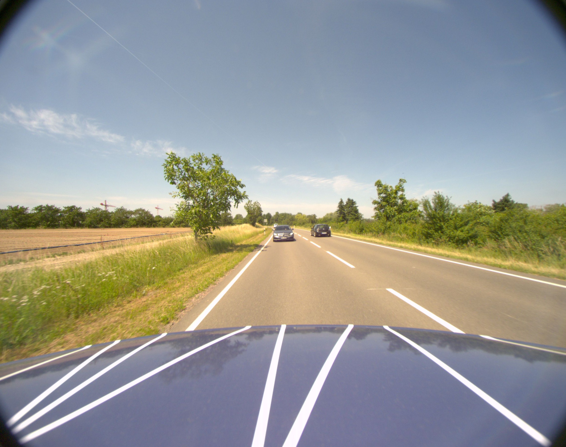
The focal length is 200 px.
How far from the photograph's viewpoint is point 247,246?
15.5 m

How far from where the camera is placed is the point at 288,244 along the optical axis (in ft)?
50.5

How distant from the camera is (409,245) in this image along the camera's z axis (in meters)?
13.3

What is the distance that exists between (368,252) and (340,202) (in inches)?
2805

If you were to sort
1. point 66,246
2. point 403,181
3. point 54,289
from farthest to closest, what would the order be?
point 403,181
point 66,246
point 54,289

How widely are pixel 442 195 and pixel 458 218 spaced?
1.71 m

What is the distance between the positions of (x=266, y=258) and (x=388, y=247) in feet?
24.0

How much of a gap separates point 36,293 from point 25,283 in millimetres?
384

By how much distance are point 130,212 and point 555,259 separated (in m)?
74.8

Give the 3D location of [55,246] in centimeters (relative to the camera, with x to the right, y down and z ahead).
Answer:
(-1751, 155, 1523)

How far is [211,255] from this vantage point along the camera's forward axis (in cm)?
1065

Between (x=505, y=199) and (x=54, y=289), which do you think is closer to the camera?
(x=54, y=289)

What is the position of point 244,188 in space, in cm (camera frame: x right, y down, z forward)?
(-239, -228, 1204)

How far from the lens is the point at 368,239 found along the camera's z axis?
16933 millimetres

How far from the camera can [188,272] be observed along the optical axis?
743 centimetres

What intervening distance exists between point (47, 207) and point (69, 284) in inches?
2783

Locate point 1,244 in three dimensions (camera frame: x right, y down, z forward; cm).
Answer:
(-2371, 156, 1667)

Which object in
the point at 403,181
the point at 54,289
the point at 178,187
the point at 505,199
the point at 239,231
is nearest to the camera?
the point at 54,289

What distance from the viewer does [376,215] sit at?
2108cm

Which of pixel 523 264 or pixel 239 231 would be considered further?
pixel 239 231

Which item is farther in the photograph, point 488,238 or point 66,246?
point 66,246

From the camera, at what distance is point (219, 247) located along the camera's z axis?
1301 centimetres

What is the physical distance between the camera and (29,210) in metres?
49.7
